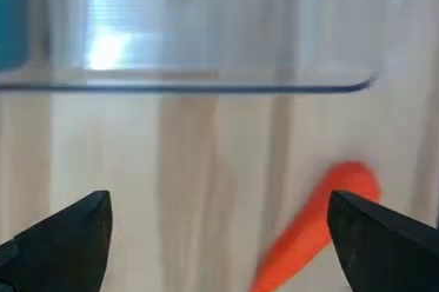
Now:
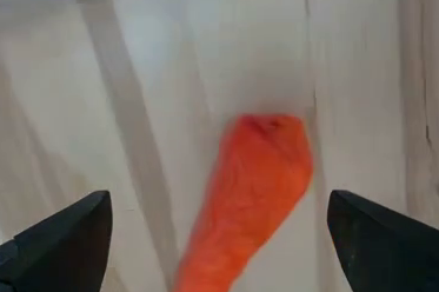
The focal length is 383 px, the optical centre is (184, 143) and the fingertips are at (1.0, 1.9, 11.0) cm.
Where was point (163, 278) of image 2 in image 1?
[256, 257]
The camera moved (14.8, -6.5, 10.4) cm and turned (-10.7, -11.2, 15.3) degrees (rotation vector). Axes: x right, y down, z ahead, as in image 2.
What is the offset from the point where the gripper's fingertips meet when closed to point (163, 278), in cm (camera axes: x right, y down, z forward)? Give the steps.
Same point in image 1: (256, 257)
Lens distortion: small
With the camera's turn undone = (256, 257) rotated by (10.7, 11.2, -15.3) degrees = (353, 154)
Shift in x = 353 − 163 = 190 px
Pixels from centre = 353 − 184 = 169 px
Depth = (focal length × move right − pixels from centre × move ahead) / shift = (383 × 14.8 − 169 × 10.4) / 190 = (5668.4 − 1757.6) / 190 = 3910.8 / 190 = 20.6 cm
Right of the camera = (x − centre x) × depth / focal length = (163 − 184) × 20.6 / 383 = -1.1 cm
Down from the camera = (y − centre y) × depth / focal length = (278 − 143) × 20.6 / 383 = 7.3 cm
From the fingertips = (right, down, depth) − fingertips = (-1.1, 7.3, 20.6) − (1.0, 1.9, 11.0) = (-2.1, 5.4, 9.6) cm
Between the fingers? no
